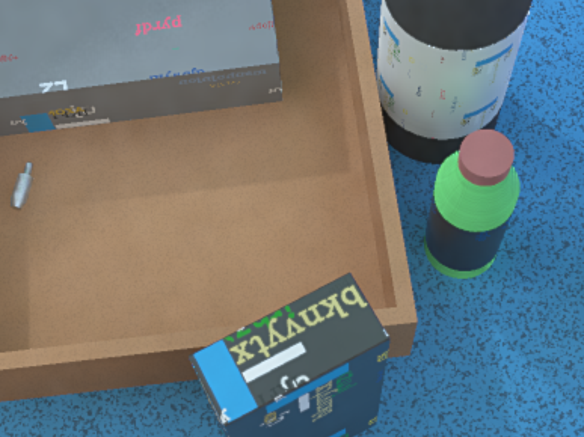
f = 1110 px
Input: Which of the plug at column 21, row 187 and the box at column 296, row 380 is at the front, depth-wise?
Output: box
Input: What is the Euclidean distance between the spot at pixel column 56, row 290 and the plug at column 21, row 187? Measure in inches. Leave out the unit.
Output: 3.1
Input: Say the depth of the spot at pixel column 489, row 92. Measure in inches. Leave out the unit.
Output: 27.8
